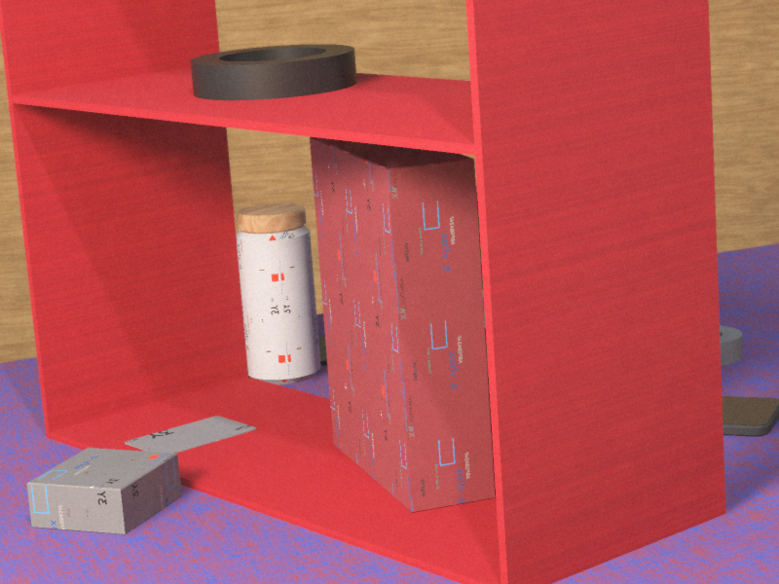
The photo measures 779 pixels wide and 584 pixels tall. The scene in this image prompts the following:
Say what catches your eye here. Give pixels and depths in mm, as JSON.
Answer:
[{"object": "card", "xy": [191, 435], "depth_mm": 1512}, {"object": "box", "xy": [404, 318], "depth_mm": 1281}]

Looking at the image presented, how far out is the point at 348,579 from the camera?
3.994ft

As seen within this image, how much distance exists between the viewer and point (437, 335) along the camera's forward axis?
129.0cm

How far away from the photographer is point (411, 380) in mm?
1290

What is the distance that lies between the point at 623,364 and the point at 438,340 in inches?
5.51

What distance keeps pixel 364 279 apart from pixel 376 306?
0.083ft

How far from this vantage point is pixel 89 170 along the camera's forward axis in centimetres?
154.5

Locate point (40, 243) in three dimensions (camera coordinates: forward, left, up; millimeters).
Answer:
(1525, 264, 36)

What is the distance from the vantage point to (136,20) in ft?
5.103

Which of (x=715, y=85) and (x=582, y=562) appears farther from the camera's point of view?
(x=715, y=85)

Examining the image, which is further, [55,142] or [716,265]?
[55,142]

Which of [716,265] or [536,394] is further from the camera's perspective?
[716,265]

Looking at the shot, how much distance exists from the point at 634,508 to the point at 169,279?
0.519 meters

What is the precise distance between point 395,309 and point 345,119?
127mm

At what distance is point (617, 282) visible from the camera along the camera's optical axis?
119.1 cm

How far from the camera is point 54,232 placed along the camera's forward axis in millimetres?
1532

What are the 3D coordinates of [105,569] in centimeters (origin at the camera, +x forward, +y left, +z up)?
(126.3, 17.8, -17.4)

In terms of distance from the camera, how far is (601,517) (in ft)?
3.964
